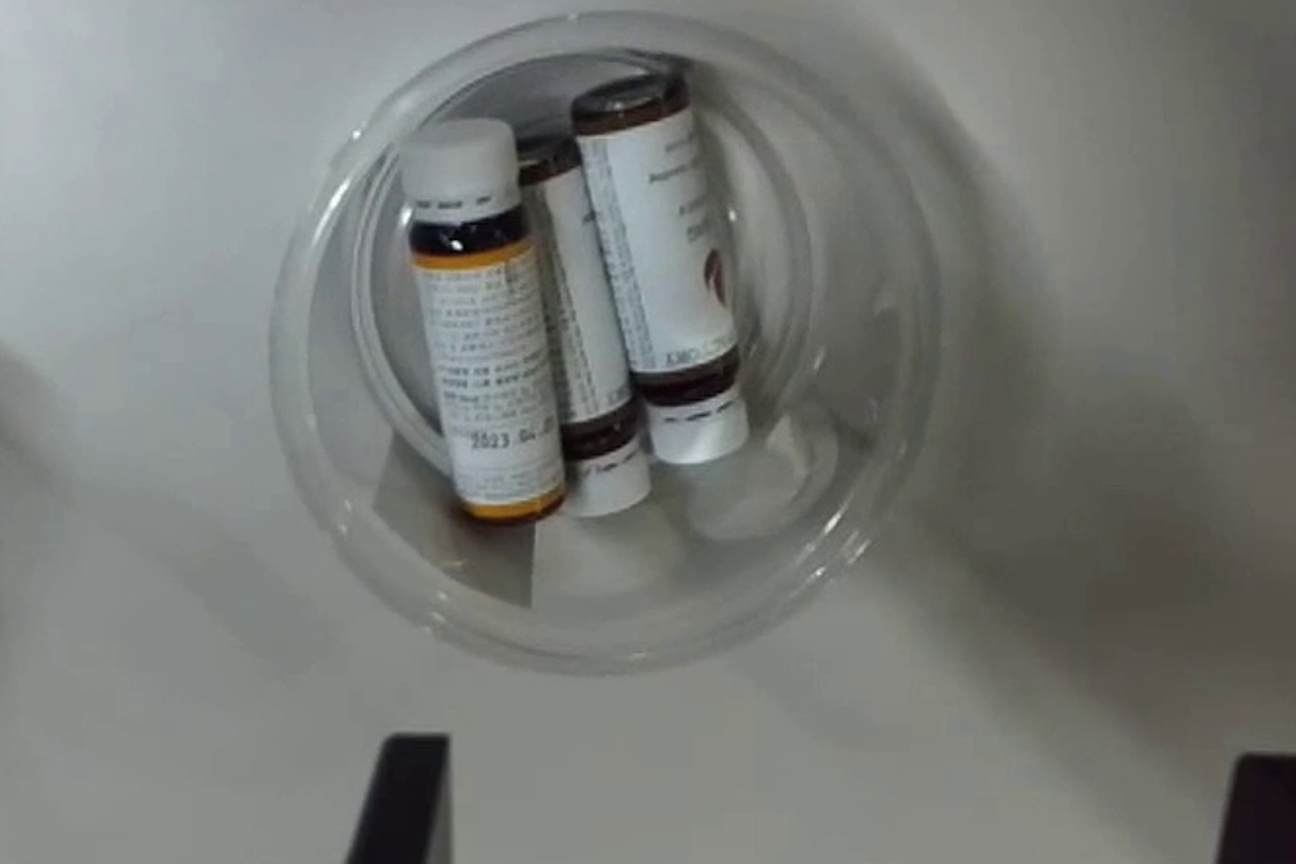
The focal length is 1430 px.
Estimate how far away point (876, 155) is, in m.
0.309
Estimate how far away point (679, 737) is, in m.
0.373
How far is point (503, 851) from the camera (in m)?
0.384
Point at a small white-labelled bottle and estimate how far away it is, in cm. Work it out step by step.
Location: (589, 356)
Edges: (557, 131), (611, 512)
Apparent span = √((611 − 557)² + (512 − 131)²) = 385 px
True span ≈ 8.0 cm
Depth = focal length × true span / apparent span = 1430 × 8.0 / 385 = 29.7 cm
